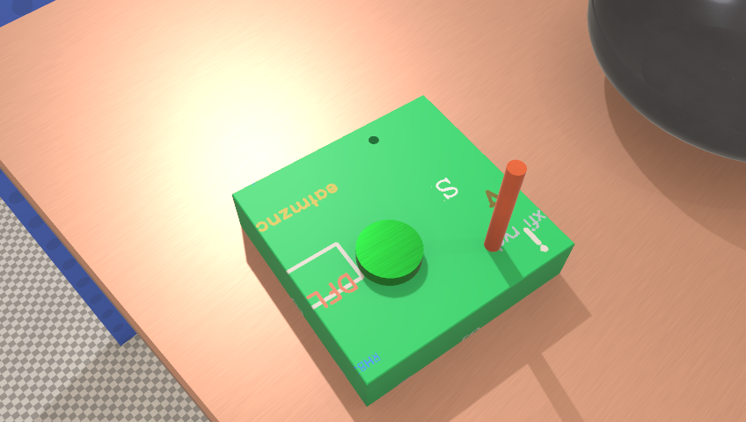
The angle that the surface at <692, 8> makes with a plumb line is 66°.
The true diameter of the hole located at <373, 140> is 0.5 cm.
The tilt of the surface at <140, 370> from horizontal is 0°.
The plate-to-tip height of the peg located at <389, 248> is 0.7 cm.
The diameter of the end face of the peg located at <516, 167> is 0.8 cm.
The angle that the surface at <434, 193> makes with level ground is 0°.
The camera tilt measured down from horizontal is 56°.
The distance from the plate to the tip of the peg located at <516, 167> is 5.7 cm.
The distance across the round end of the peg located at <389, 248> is 3.0 cm.
